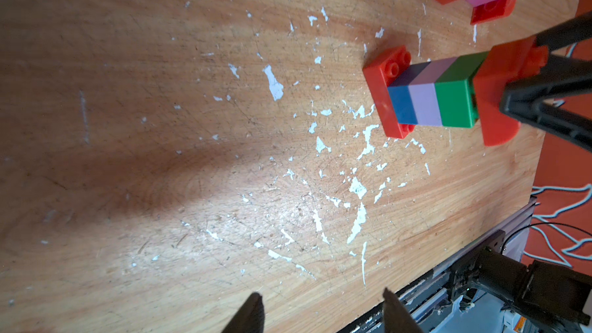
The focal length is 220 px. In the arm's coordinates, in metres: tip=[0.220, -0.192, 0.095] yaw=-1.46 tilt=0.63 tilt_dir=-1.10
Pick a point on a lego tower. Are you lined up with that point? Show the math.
Lego tower: at (434, 99)
Spot straight below the gripper: (257, 229)
Error right in the image ≈ 0.108 m
Error up in the image ≈ 0.083 m
Image right, in the arm's axes = (cos(yaw), sin(yaw)) = (cos(-1.46), sin(-1.46)) = (0.111, -0.994)
Image up, in the arm's axes = (-sin(yaw), cos(yaw)) = (0.994, 0.111)
Move = error right × image right + error up × image up = 0.108 × (0.111, -0.994) + 0.083 × (0.994, 0.111) = (0.094, -0.098) m
Target = tip + move = (0.220, -0.192) + (0.094, -0.098) = (0.314, -0.290) m
Distance to move = √(0.094² + (-0.098)²) = 0.136 m
Lined up (within 0.02 m)? 0.136 ≥ 0.02, so no
